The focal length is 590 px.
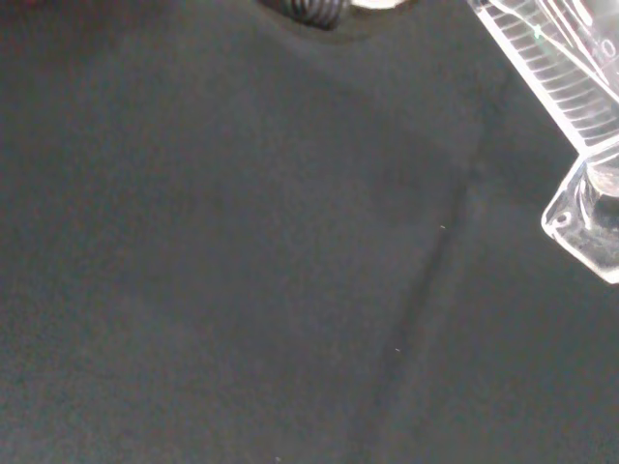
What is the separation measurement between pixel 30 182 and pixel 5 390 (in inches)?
2.90

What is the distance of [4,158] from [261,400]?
0.439 ft

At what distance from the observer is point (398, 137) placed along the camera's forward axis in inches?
10.99

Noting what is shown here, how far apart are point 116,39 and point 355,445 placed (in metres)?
0.19

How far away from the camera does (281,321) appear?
0.25 meters

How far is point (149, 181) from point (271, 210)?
0.168ft

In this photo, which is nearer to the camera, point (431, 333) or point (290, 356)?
point (290, 356)

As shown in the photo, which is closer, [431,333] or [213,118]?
[213,118]

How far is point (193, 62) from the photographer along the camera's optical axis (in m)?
0.24

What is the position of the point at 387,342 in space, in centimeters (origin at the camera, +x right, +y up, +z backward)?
(3.4, -5.0, -26.7)

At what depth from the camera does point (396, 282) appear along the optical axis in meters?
0.27

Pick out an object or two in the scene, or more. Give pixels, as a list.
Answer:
- dark coiled cable [309,9]
- clear graduated cylinder [556,82]

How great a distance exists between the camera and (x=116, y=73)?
231 mm

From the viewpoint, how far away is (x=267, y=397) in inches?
9.57

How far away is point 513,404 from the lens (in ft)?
0.95

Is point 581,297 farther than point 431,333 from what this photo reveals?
Yes

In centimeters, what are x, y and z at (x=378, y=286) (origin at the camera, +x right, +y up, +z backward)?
(3.0, -2.4, -26.8)

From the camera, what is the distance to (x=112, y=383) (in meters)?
0.22
